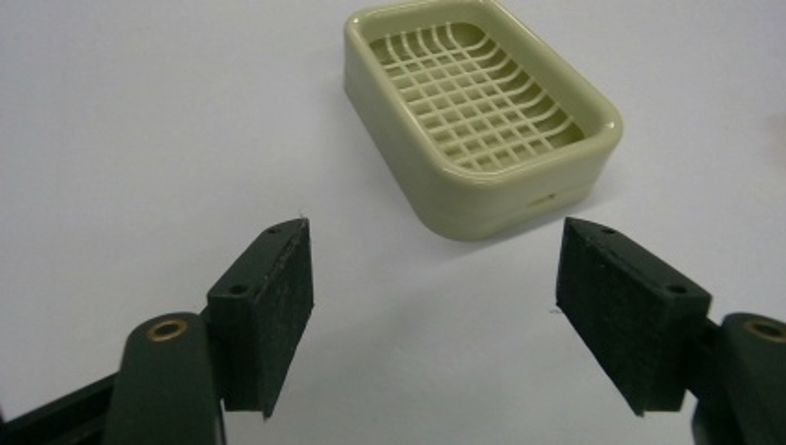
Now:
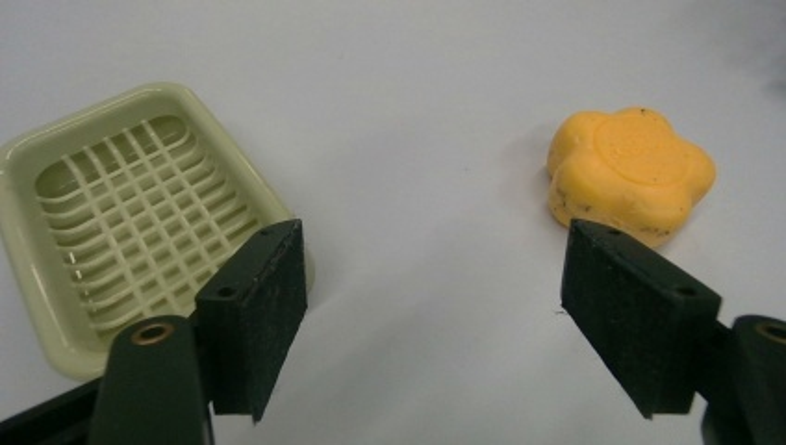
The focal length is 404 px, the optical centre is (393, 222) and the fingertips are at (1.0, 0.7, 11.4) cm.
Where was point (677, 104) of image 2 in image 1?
out of view
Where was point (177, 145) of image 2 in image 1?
[472, 48]
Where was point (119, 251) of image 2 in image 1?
[440, 114]
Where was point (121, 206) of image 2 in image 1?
[435, 82]
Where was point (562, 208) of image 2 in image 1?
out of view
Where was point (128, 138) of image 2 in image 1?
[432, 34]
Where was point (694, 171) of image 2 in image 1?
out of view
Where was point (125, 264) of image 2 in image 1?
[446, 124]
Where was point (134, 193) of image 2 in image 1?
[443, 75]
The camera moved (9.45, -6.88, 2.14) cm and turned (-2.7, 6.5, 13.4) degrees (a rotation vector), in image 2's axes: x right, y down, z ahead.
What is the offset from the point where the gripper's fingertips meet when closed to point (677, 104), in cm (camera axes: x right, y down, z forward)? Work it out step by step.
Same point in image 1: out of view, so can't triangulate
Depth by eye ≈ 22.7 cm
Right of the camera ≈ 16.2 cm
Down from the camera ≈ -6.7 cm
Offset = (right, down, depth) - fingertips = (16.2, -6.7, 22.7) - (1.0, 0.7, 11.4) = (15.2, -7.4, 11.3) cm
Would the fingertips close on that exact spot? no
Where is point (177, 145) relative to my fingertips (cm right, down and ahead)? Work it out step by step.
Same point in image 1: (472, 48)
Lens distortion: small
With the camera's turn undone = (472, 48) rotated by (2.7, -6.5, -13.4) degrees = (382, 18)
Parallax in x = 382 - 177 = 205 px
Pixels from centre = 382 - 393 = -11 px
Depth = (focal length · move right - pixels from centre · move ahead) / parallax = (404 · 9.45 - (-11) · 2.14) / 205 = (3817.8 - (-23.54)) / 205 = 3841.34 / 205 = 18.7 cm
Right of the camera = (x - centre x) · depth / focal length = (177 - 393) · 18.7 / 404 = -10.0 cm
Down from the camera = (y - centre y) · depth / focal length = (145 - 222) · 18.7 / 404 = -3.6 cm
Offset = (right, down, depth) - fingertips = (-10.0, -3.6, 18.7) - (1.0, 0.7, 11.4) = (-11.0, -4.3, 7.3) cm
Would the fingertips close on that exact spot? no
